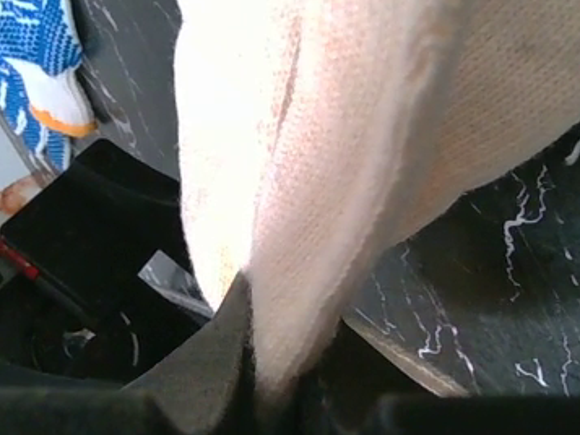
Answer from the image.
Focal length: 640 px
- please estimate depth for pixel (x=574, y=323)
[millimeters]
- ~165mm
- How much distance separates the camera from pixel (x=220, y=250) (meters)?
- ~0.153m
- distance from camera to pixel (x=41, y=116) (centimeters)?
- ~41.6cm
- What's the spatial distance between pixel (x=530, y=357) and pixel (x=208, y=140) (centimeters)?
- ~11.3cm
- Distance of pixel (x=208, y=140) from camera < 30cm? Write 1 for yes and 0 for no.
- 1
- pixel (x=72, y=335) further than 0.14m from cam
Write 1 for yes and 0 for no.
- 1
